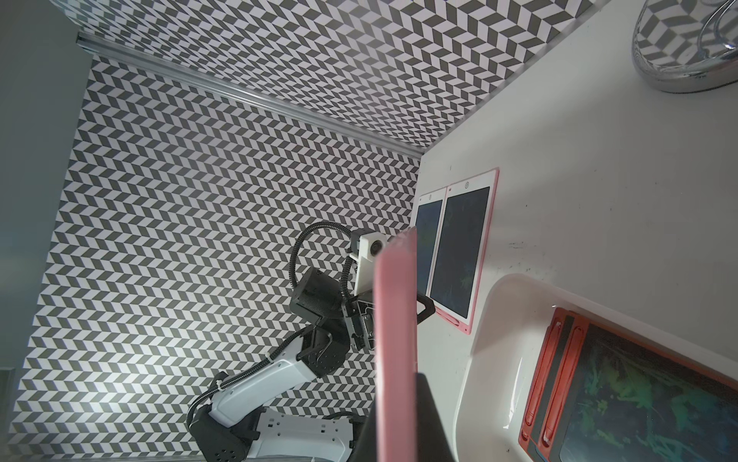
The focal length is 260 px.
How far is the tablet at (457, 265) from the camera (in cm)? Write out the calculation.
Real span ≈ 26.0 cm
Edges: (448, 320), (472, 177)
Apparent span = √((472 - 448)² + (320 - 177)²) = 145 px
Distance = focal length × real span / apparent span = 260 × 26.0 / 145 = 46.6 cm
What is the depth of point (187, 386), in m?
0.732
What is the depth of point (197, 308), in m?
0.733
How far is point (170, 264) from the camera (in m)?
0.712
